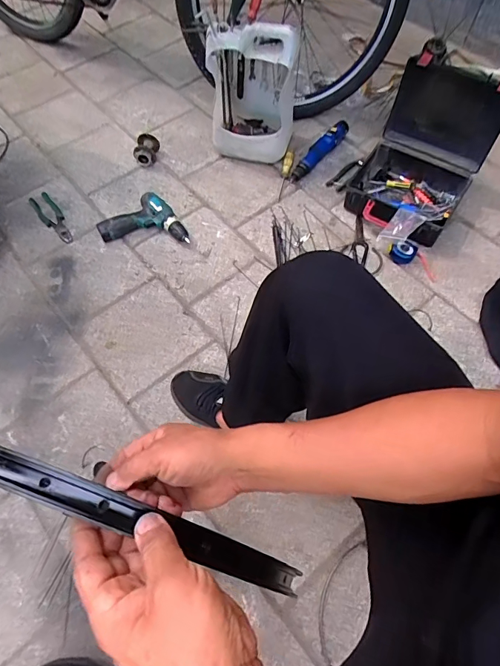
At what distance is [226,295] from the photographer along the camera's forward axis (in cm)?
106.9

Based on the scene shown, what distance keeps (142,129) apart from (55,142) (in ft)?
0.866

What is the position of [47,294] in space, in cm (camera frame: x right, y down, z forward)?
(-50.7, -9.6, 106.6)

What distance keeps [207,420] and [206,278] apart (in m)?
0.394

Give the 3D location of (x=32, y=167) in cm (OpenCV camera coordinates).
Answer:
(-63.9, -48.6, 125.1)

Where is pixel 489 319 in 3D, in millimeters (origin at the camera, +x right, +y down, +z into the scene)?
(553, -32, 983)

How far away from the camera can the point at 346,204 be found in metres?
1.181

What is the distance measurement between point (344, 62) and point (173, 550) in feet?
5.016

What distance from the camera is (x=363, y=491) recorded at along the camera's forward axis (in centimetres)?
39.6

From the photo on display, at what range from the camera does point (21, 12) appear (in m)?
1.451

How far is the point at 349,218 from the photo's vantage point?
117.3 cm

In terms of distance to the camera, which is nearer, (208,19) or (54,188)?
(208,19)

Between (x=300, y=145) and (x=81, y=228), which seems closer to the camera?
(x=81, y=228)

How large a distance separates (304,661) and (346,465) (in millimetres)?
539

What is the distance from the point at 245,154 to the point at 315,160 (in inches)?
8.30

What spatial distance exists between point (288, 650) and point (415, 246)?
36.69 inches

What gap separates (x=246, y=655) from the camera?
0.276 m

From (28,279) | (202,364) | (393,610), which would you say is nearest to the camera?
(393,610)

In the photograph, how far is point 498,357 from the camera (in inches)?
37.99

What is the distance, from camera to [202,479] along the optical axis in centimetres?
40.3

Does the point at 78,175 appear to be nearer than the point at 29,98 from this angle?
Yes

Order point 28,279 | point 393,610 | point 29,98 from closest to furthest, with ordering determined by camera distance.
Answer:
point 393,610 → point 28,279 → point 29,98

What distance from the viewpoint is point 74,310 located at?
1.042 metres
